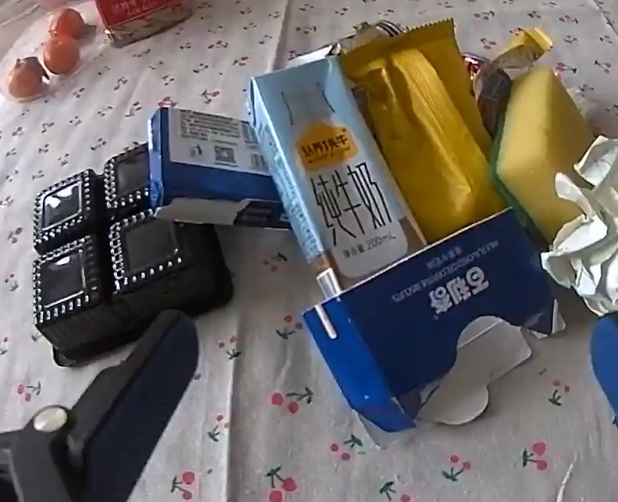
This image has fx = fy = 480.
### The spot at [445, 316] is how far from the spot at [393, 77]?
A) 12.7 cm
B) 26.5 cm
A

### which is nearer, the spot at [48, 58] or the spot at [462, 485]
A) the spot at [462, 485]
B) the spot at [48, 58]
A

### quick check: the spot at [445, 316] or the spot at [256, 246] closer to cam?
A) the spot at [256, 246]
B) the spot at [445, 316]
B

### Camera-to-spot at [393, 77] range?
A) 6.4 cm
B) 9.8 cm
C) 23.5 cm
D) 15.2 cm
C

### Length of the straight line joining the spot at [194, 463] and the spot at [48, 58]?
A) 54.4 cm
B) 27.3 cm
C) 38.6 cm
D) 19.4 cm
C

### the spot at [194, 463] further than 50 cm from cam
A) No
B) Yes
A

